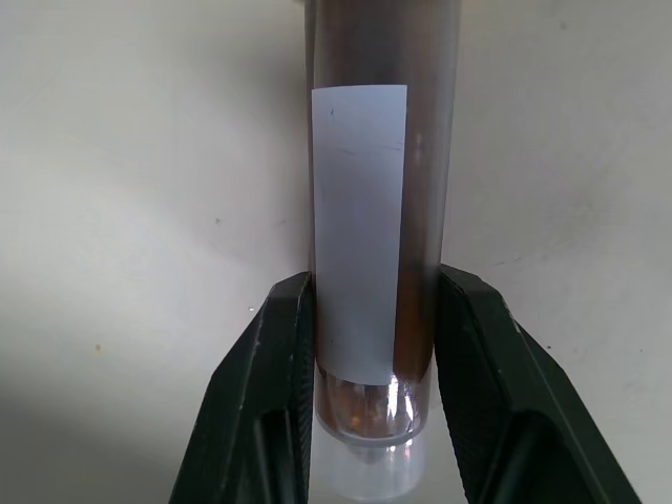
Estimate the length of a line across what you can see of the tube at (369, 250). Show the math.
Physical size ~ 2.6 cm
Edge pixels: (312, 250), (440, 250)
Size in the image = 440 - 312 = 128 px
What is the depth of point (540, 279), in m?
0.11
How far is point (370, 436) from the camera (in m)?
0.09
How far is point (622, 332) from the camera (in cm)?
11.3
